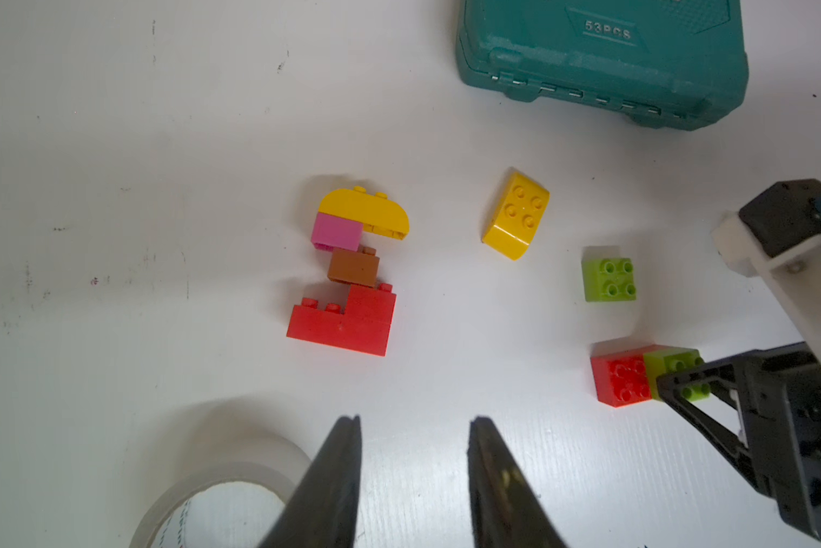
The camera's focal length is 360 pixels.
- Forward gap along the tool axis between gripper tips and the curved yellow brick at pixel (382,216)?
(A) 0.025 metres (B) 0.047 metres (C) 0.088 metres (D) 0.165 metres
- (D)
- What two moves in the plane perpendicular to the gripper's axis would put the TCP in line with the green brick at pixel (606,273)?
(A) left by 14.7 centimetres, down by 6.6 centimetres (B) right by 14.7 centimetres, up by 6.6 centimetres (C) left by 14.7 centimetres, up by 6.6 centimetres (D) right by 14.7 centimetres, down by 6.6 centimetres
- (D)
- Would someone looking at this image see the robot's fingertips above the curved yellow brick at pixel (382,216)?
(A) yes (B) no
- (B)
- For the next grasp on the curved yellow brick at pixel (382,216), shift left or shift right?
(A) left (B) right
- (A)
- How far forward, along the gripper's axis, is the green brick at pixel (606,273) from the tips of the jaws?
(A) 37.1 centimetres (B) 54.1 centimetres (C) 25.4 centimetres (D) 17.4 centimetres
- (D)
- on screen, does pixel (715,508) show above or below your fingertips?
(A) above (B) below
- (B)
